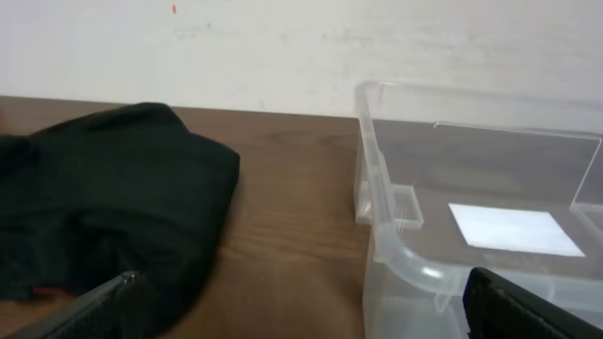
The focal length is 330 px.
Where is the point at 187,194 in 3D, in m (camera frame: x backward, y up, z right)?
(-0.294, -0.022, -0.101)

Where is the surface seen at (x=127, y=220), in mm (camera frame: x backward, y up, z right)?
(-255, -40, -135)

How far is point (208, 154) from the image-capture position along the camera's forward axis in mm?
345

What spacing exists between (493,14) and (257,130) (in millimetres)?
422

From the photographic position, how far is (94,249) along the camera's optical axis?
0.247m

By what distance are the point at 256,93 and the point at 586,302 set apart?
1.745 ft

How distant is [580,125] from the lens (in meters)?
0.371

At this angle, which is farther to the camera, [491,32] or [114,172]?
[491,32]

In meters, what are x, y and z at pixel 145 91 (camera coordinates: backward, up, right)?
(-0.597, 0.141, -0.283)

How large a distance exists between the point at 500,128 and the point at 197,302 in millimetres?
365

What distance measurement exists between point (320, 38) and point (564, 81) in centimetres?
43.9

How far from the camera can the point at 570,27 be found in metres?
0.540

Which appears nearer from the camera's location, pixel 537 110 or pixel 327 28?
pixel 537 110

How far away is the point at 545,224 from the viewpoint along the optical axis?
1.251 ft

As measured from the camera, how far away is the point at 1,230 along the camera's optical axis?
238mm

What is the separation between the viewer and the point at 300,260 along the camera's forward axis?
0.321 meters

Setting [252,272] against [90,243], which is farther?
[252,272]

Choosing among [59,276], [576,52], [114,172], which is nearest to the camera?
[59,276]

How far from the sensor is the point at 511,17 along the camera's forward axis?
53.2 cm

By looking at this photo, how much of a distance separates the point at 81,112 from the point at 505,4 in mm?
722

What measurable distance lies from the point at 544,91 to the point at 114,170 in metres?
0.688

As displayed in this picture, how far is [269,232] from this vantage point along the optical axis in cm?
34.9

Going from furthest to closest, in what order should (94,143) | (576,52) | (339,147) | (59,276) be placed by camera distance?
(576,52) > (339,147) > (94,143) > (59,276)
